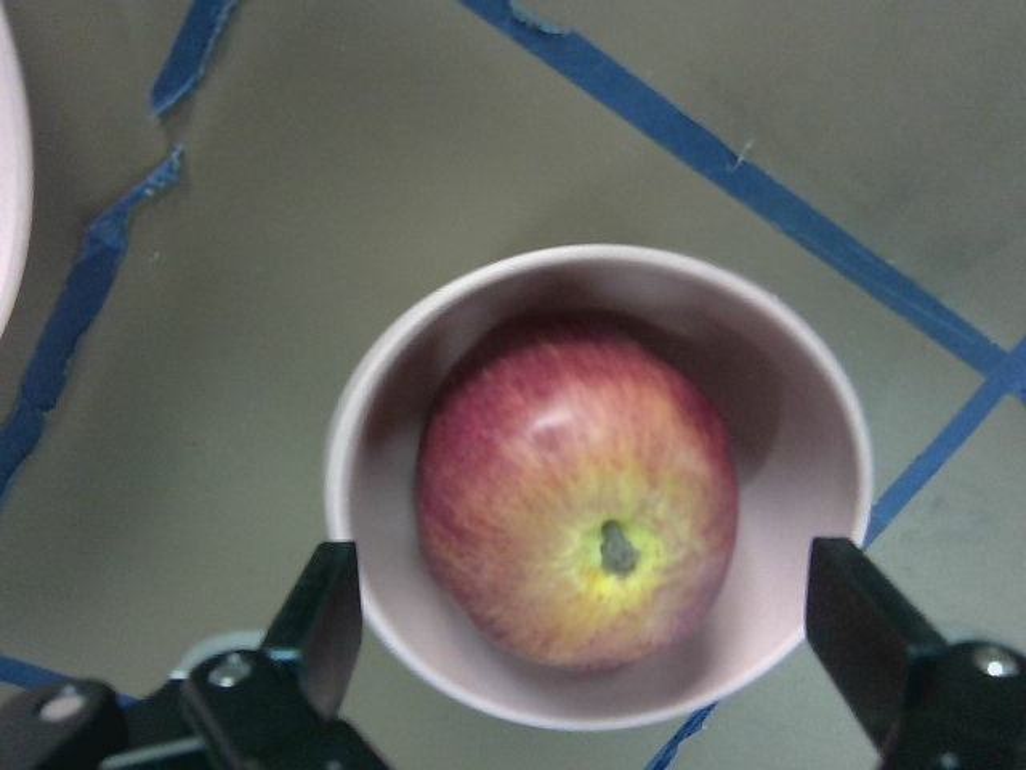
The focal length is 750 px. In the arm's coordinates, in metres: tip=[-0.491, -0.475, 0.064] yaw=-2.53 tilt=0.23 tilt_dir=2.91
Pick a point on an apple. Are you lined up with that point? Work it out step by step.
Apple: at (579, 485)
Spot straight below the gripper: (572, 544)
Offset right in the image ≈ 0.001 m
Offset up in the image ≈ 0.012 m
Image right, in the arm's axes = (cos(yaw), sin(yaw)) = (cos(-2.53), sin(-2.53)) = (-0.819, -0.574)
Image up, in the arm's axes = (-sin(yaw), cos(yaw)) = (0.574, -0.819)
Move = offset right · image right + offset up · image up = 0.001 · (-0.819, -0.574) + 0.012 · (0.574, -0.819) = (0.006, -0.010) m
Target = tip + move = (-0.491, -0.475) + (0.006, -0.010) = (-0.485, -0.485) m
Distance to move = √(0.006² + (-0.010)²) = 0.012 m
Lined up (within 0.02 m)? 0.012 < 0.02, so yes
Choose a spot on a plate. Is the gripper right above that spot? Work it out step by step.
Plate: at (16, 140)
Spot straight below the gripper: (572, 544)
Offset right in the image ≈ -0.107 m
Offset up in the image ≈ 0.087 m
Image right, in the arm's axes = (cos(yaw), sin(yaw)) = (cos(-2.53), sin(-2.53)) = (-0.819, -0.574)
Image up, in the arm's axes = (-sin(yaw), cos(yaw)) = (0.574, -0.819)
Move = offset right · image right + offset up · image up = -0.107 · (-0.819, -0.574) + 0.087 · (0.574, -0.819) = (0.138, -0.010) m
Target = tip + move = (-0.491, -0.475) + (0.138, -0.010) = (-0.353, -0.485) m
Distance to move = √(0.138² + (-0.010)²) = 0.138 m
Lined up (within 0.02 m)? 0.138 ≥ 0.02, so no
